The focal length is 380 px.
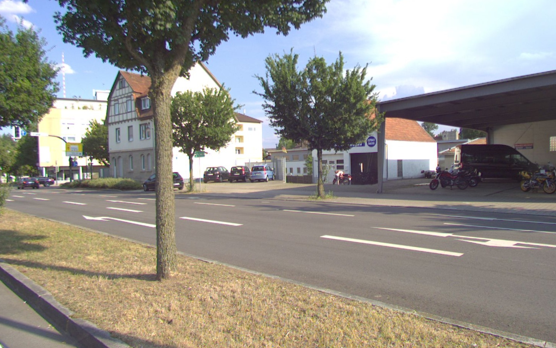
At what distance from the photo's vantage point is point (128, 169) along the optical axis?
41.4 m

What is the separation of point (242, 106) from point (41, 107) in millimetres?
15893

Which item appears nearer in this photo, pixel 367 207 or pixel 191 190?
pixel 367 207

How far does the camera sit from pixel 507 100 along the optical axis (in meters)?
19.3

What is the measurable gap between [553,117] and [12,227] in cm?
3297

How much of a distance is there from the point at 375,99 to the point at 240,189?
14.7 meters

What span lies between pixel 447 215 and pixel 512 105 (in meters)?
15.5

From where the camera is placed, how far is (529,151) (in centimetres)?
3189

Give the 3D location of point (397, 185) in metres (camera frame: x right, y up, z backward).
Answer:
(8.59, -0.80, -26.71)

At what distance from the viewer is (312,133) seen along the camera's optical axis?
18.3 metres

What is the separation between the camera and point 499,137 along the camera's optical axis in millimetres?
33802

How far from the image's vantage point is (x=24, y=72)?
11.5 m

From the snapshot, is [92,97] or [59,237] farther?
[92,97]

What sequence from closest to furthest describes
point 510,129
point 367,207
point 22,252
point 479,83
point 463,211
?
point 22,252 → point 463,211 → point 367,207 → point 479,83 → point 510,129

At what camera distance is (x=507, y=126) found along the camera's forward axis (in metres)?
33.2

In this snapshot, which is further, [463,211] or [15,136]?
[15,136]

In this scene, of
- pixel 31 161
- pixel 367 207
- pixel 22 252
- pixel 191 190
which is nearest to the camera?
pixel 22 252

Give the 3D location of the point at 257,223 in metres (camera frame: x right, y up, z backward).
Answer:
(-0.57, -1.38, -11.18)

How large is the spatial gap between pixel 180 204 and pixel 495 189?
55.1 feet

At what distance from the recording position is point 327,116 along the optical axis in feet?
58.9

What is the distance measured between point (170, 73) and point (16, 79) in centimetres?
991

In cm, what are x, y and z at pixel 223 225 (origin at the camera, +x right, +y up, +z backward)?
(-147, -138, -1070)

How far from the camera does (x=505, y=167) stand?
25.5 metres
